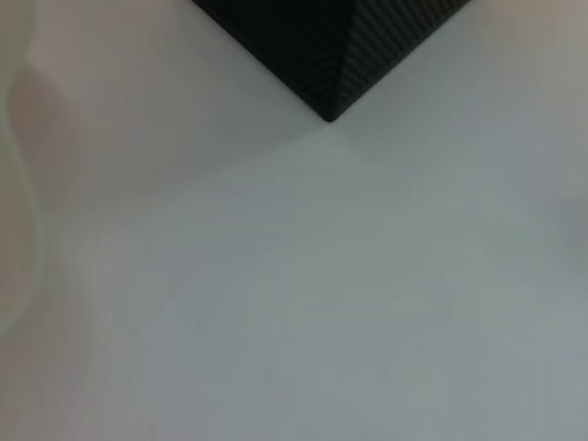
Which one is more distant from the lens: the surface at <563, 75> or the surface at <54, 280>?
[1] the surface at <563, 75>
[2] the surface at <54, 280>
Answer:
[1] the surface at <563, 75>
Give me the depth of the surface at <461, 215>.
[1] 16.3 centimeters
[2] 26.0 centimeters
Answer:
[2] 26.0 centimeters
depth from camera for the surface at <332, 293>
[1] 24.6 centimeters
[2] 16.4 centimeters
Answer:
[1] 24.6 centimeters
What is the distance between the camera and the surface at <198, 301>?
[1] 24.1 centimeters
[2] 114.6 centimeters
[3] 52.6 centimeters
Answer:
[1] 24.1 centimeters
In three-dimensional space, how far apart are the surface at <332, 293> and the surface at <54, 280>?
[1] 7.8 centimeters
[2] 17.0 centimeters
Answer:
[1] 7.8 centimeters
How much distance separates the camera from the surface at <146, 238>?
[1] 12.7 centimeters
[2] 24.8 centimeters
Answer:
[2] 24.8 centimeters
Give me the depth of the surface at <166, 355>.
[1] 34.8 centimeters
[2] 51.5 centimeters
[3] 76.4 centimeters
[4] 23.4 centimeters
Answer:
[4] 23.4 centimeters
